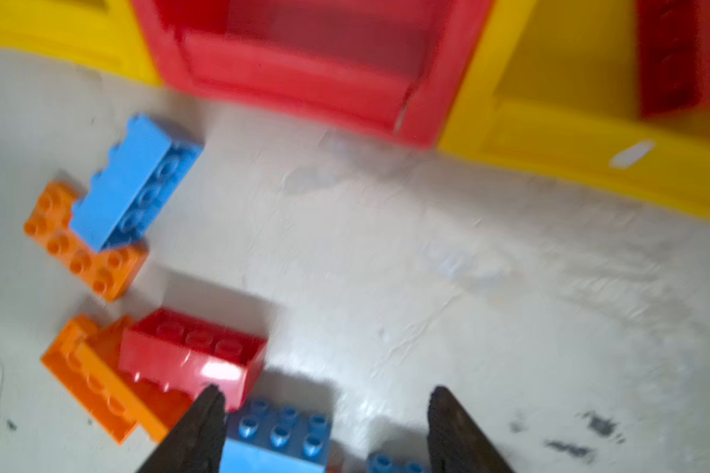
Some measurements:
<question>Which direction, left or right, must x grow across the image so that the orange brick at (107,269) gets a smaller x than the blue brick at (276,442)?</question>
<answer>right</answer>
<question>Someone faces the lens and wants the orange brick at (107,269). Starting from the blue brick at (276,442), which way should they reach, their right or left?</question>
<answer>right</answer>
